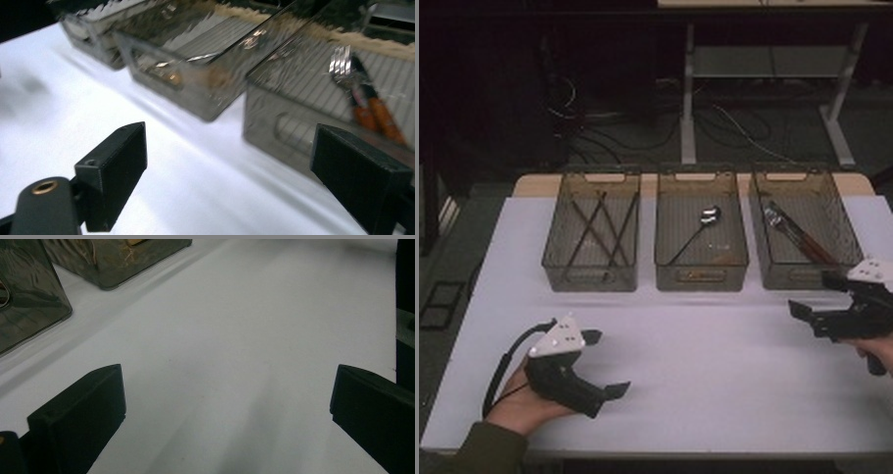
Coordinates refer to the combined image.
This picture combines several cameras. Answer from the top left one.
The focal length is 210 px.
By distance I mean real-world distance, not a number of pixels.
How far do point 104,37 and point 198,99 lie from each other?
0.175m

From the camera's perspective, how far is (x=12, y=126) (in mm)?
263

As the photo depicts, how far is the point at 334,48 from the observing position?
31.7cm

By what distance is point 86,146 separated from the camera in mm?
231

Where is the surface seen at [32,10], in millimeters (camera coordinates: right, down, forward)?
(-398, -245, 483)

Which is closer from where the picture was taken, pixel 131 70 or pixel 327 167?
pixel 327 167

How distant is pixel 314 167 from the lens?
3.76 inches

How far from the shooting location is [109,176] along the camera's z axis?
0.220ft

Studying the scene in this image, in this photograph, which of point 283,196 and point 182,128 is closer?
point 283,196

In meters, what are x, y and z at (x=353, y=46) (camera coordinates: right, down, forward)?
(0.219, -0.106, 0.315)

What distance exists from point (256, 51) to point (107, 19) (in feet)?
0.658

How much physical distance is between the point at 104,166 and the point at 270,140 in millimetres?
152

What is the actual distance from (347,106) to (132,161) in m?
0.245

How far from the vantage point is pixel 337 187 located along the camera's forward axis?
0.082 metres

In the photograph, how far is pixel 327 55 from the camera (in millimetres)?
306

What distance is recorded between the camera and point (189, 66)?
0.191 metres

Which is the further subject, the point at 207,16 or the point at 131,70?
the point at 207,16
